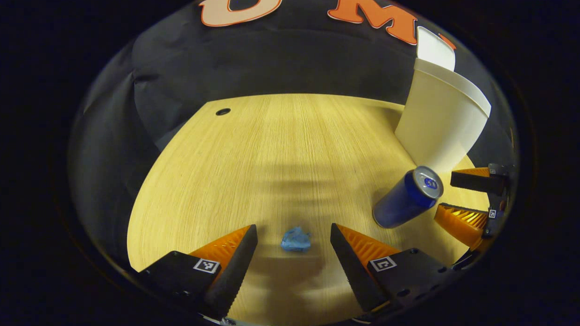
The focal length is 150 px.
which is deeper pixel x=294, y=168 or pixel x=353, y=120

Pixel x=353, y=120.

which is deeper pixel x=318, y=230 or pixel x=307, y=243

Pixel x=318, y=230.

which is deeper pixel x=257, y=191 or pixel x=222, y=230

Pixel x=257, y=191.

